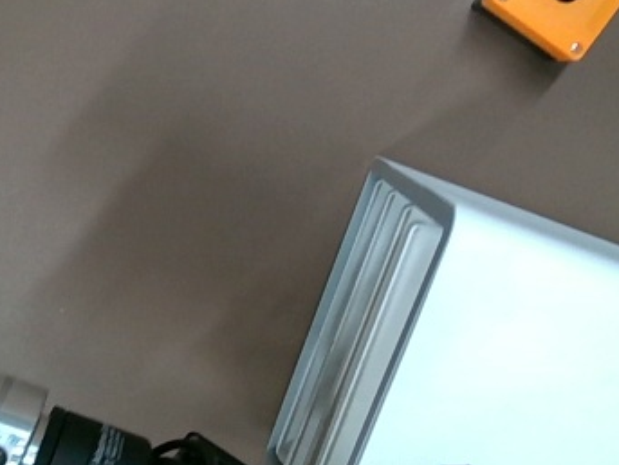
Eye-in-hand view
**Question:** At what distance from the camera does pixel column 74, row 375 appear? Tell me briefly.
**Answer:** Somewhere near 0.616 m.

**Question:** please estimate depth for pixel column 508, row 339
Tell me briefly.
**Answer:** It's 0.303 m away.

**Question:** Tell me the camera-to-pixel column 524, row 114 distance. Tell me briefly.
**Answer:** Pixel column 524, row 114 sits about 0.567 m away.

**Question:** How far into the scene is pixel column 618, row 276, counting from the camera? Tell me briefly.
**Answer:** I'd say 0.301 m.

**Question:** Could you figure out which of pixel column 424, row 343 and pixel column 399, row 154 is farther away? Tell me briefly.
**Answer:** Pixel column 399, row 154 is the farther one.

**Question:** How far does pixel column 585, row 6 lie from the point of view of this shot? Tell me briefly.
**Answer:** Pixel column 585, row 6 sits about 0.489 m away.

